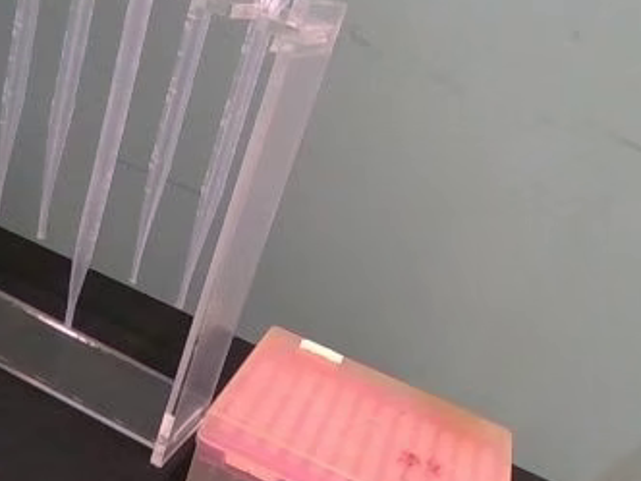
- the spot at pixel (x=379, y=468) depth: 11 inches.
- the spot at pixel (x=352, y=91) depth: 26 inches.
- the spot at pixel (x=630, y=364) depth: 26 inches.
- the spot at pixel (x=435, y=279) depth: 27 inches.
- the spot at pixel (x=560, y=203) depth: 25 inches.
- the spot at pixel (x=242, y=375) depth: 11 inches.
